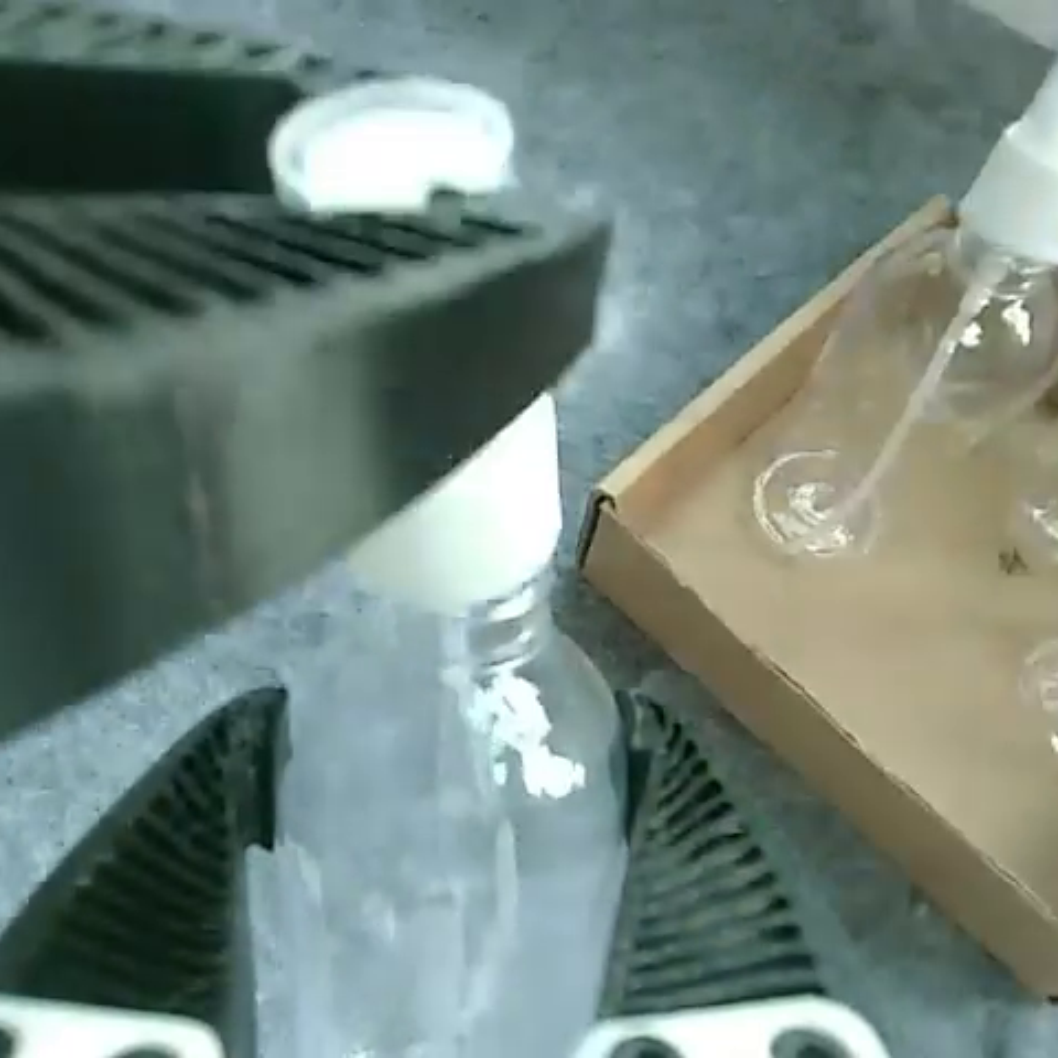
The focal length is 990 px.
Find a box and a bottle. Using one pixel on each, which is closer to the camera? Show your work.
Box: at (871, 671), depth ≈ 25.6 cm
Bottle: at (944, 340), depth ≈ 20.3 cm
Depths: 20.3 < 25.6
Closer: bottle
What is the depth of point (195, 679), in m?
0.250
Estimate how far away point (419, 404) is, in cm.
6.6
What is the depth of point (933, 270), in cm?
20.1
